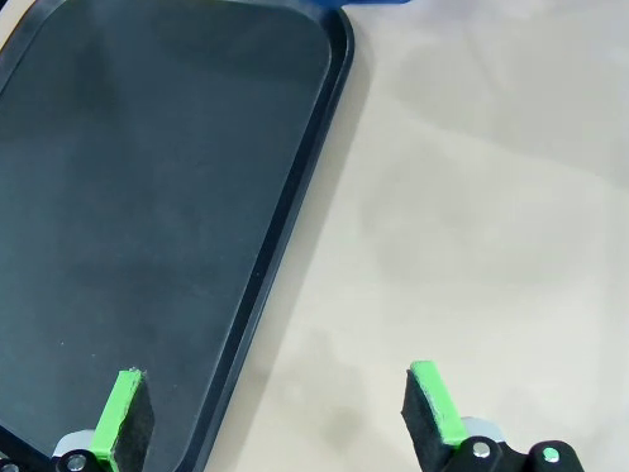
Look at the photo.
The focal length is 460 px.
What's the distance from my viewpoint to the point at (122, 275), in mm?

241 millimetres

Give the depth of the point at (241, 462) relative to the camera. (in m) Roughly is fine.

0.22 metres

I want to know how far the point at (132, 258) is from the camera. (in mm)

243 millimetres

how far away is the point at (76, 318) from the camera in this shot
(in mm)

235 millimetres

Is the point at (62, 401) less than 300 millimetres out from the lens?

Yes

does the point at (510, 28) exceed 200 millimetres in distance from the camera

Yes

